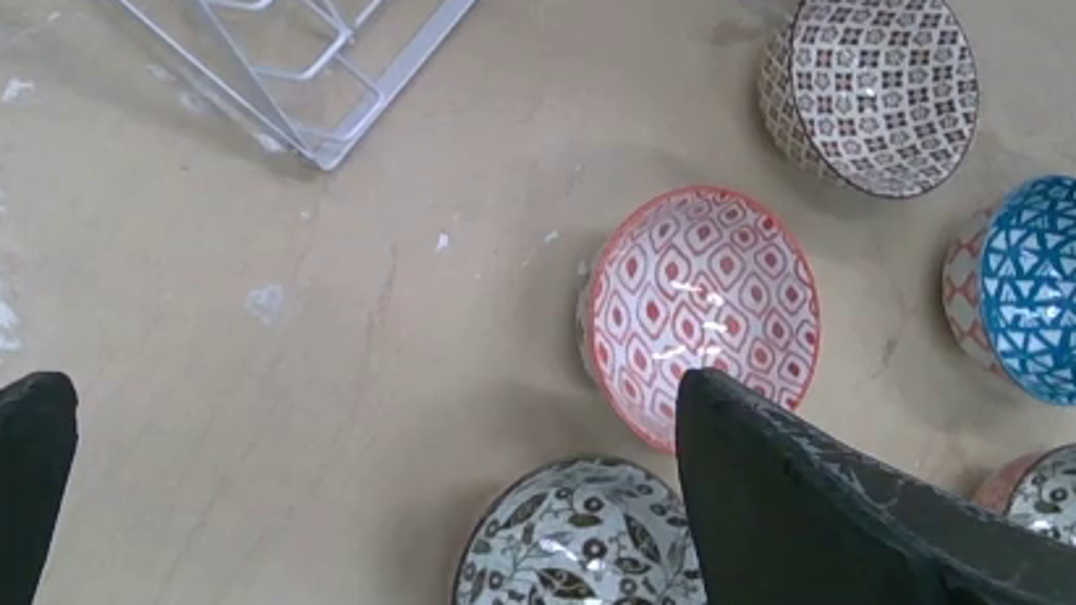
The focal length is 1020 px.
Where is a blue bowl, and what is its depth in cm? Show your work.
Location: (1064, 292)
Edge pixels: (1062, 176), (1062, 404)
Size in the image = 404 - 176 = 228 px
Actual size ≈ 11.7 cm
Depth = focal length × actual size / size in the image = 1020 × 11.7 / 228 = 52.3 cm
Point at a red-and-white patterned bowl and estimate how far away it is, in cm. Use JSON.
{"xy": [697, 284], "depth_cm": 46.8}
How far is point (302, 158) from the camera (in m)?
0.444
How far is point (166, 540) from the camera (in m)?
0.412
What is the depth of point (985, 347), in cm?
50.2
